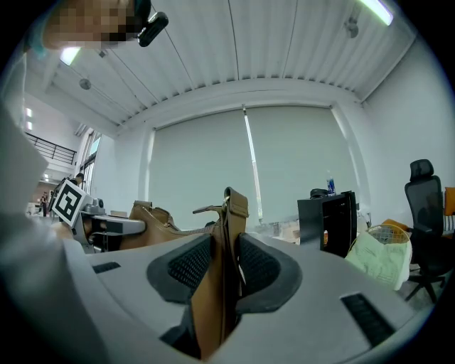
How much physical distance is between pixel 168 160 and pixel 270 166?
5.121 feet

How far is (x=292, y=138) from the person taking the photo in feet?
4.505

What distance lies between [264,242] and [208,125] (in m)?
1.828

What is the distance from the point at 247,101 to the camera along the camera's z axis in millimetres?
1485

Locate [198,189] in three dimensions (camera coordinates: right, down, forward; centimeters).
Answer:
(-39.0, 13.7, 145.9)

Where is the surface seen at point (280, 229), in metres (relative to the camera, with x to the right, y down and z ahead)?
(0.832, 0.779, 1.459)

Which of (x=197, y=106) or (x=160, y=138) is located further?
(x=160, y=138)

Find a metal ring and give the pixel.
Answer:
[224, 202]

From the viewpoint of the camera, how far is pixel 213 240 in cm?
10.2

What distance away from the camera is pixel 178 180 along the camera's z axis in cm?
152.8

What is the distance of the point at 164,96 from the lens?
1452 mm

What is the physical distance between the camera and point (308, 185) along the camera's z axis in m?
1.227

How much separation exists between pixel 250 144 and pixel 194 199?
43.63 inches

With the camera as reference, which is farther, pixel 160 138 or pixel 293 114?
pixel 160 138

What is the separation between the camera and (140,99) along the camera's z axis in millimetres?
1349

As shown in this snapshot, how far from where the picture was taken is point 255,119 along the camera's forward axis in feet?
4.980

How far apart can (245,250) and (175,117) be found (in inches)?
86.01

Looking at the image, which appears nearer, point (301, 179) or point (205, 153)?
point (301, 179)
